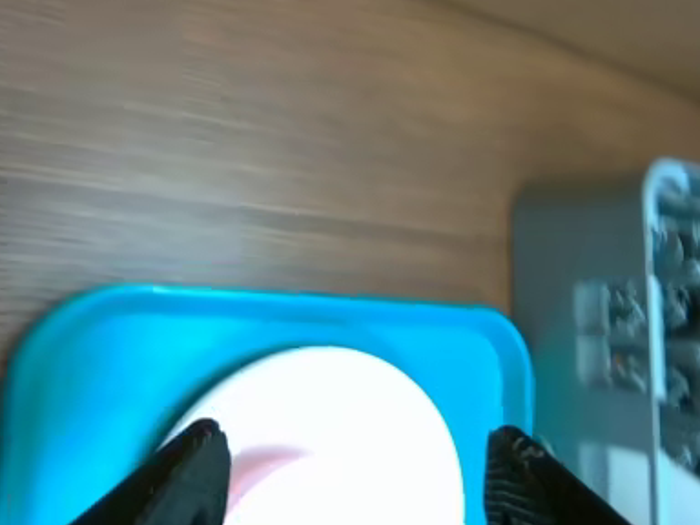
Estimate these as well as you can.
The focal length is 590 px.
end effector advance needed to reach the plate located at x=321, y=440 (centimeters): 17.0
the plate located at x=321, y=440 left/right from fingers (centimeters; positive means right): -2.0
